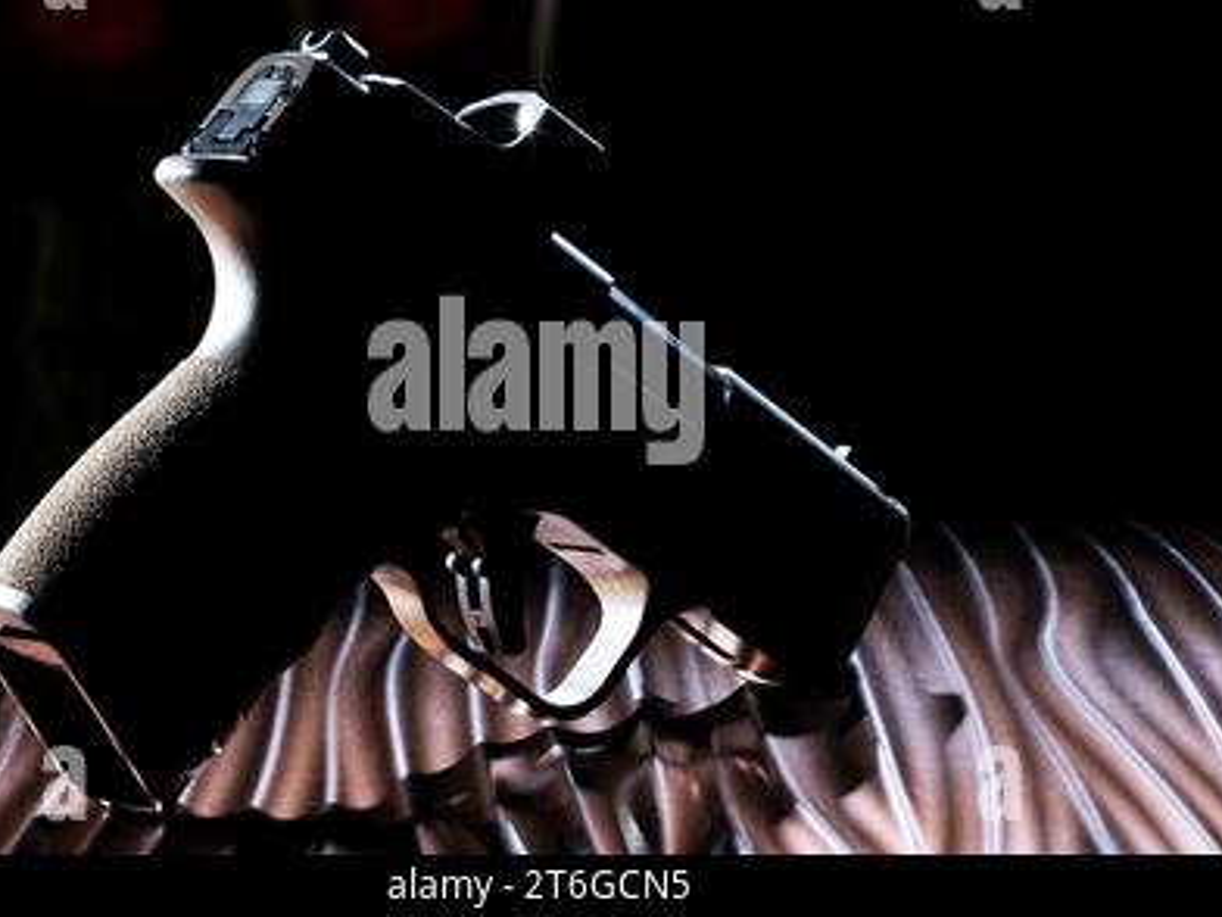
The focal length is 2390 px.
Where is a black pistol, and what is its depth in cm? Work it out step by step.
Pixel: (416, 444)
Endpoints: (42, 500), (837, 453)
Size in pixels = √((837 - 42)² + (500 - 453)²) = 796 px
True size ≈ 15.0 cm
Depth = focal length · true size / size in pixels = 2390 · 15.0 / 796 = 45.0 cm
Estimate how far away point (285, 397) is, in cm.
44.2
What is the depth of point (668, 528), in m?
0.485
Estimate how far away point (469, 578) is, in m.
0.483
